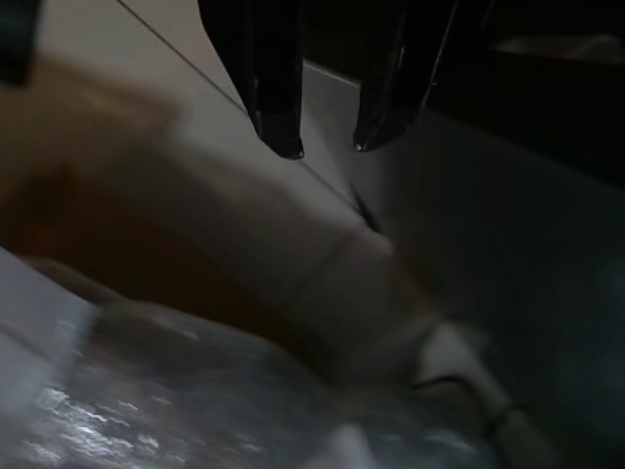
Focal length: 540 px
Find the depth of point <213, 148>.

Close to 746 mm.

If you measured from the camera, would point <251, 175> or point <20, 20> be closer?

Point <20, 20>, I think.

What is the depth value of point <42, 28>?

634 mm from the camera.

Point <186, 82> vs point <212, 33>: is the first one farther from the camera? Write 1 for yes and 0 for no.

1

